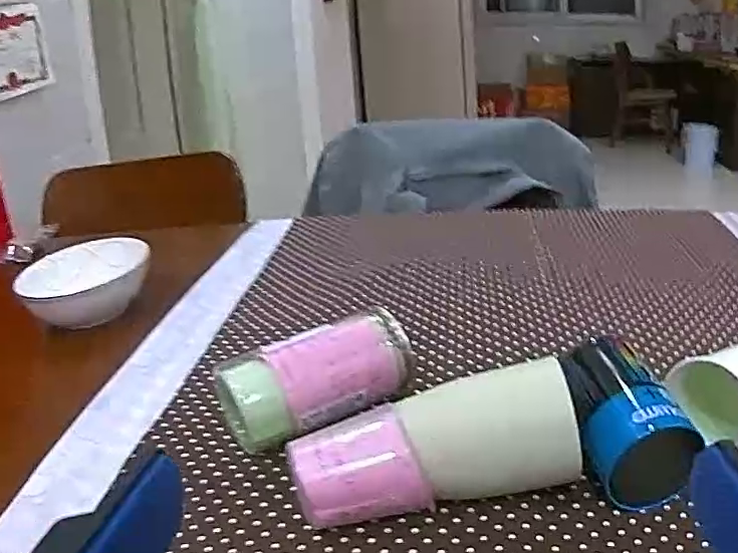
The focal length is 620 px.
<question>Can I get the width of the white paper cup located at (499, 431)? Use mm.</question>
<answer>89 millimeters.</answer>
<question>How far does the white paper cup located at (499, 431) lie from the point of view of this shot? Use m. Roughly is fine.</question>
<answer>0.33 meters.</answer>
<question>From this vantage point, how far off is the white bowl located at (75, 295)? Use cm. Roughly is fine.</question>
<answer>55 centimeters.</answer>
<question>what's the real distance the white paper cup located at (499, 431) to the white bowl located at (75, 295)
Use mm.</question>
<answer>465 millimeters.</answer>
